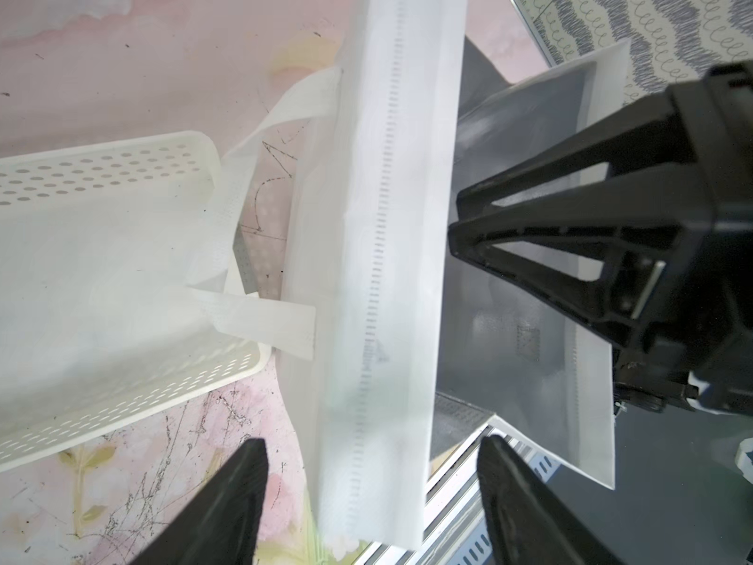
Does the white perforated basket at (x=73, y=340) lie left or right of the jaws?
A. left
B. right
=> A. left
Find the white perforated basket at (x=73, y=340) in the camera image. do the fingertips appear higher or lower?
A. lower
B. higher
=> A. lower
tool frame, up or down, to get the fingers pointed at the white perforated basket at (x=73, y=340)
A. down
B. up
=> A. down
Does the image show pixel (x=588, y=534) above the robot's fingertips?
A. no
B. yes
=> A. no
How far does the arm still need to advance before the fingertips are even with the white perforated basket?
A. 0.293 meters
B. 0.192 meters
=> B. 0.192 meters
